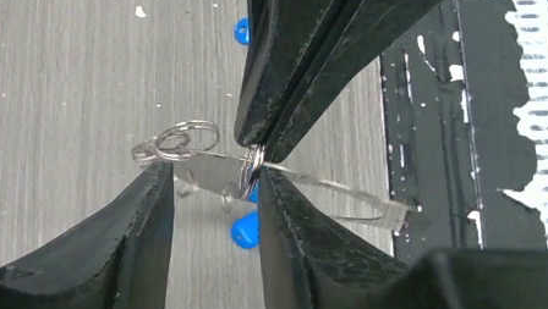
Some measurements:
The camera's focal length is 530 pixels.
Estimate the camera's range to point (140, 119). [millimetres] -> 408 mm
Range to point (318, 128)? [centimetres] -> 40.4 cm
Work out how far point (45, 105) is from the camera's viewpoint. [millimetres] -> 411 mm
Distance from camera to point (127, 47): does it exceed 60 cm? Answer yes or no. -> no
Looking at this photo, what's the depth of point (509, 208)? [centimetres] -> 39.0 cm
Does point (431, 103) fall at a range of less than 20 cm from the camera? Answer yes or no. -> no
